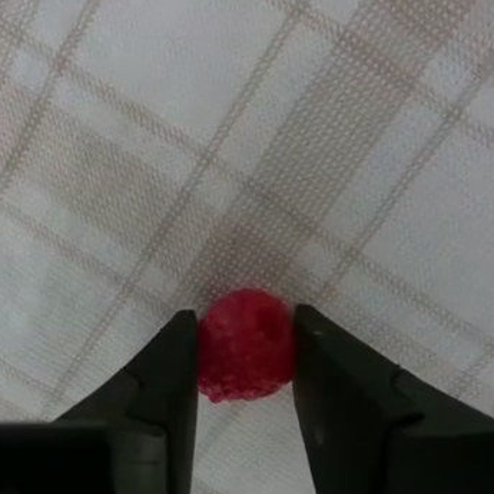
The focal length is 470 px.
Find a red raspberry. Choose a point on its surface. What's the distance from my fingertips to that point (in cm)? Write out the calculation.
Where the fingertips would meet: at (232, 330), depth ≈ 11.0 cm
Red raspberry: at (247, 347), depth ≈ 9.4 cm
Forward = object depth - fingertip depth = 9.4 - 11.0 = -1.6 cm
Right of the fingertips ≈ 0.2 cm
Down from the fingertips ≈ 0.1 cm
Total distance = √(forward² + right² + down²) = √((-1.6)² + 0.2² + 0.1²) = 1.6 cm
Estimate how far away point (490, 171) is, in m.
0.095
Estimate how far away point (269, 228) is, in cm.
10.2
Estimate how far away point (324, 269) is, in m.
0.103
